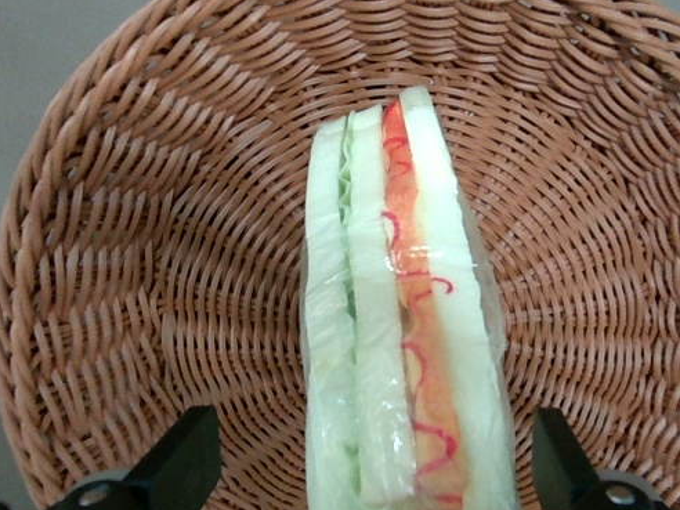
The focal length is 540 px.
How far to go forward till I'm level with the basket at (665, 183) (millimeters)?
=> 59 millimeters
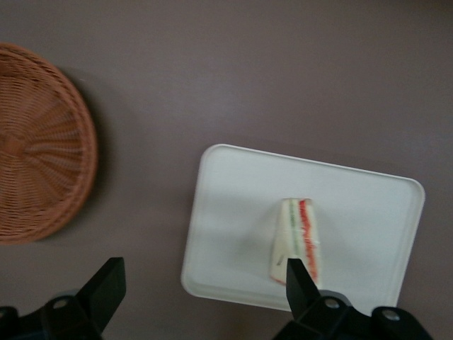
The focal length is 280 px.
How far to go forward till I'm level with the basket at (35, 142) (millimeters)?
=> 284 millimeters
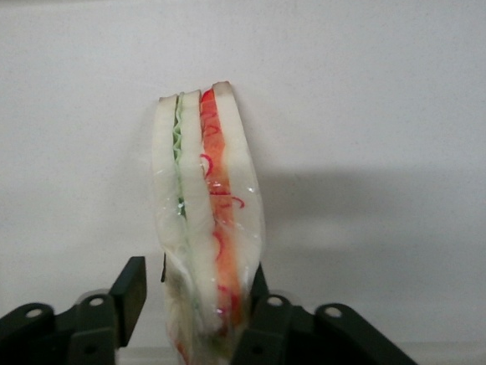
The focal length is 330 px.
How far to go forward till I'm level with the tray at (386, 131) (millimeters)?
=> 53 millimeters
